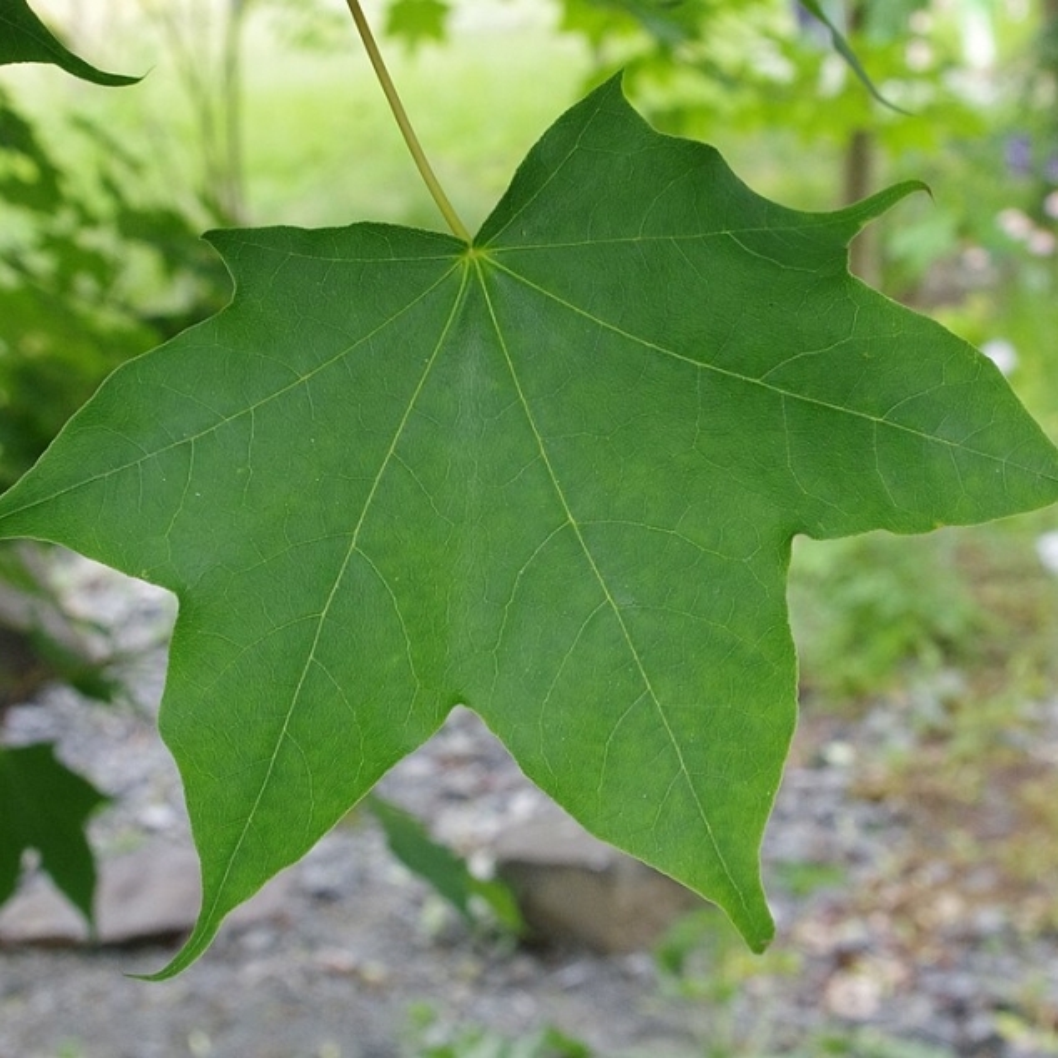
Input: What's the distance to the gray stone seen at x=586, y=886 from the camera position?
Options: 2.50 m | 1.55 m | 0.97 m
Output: 2.50 m
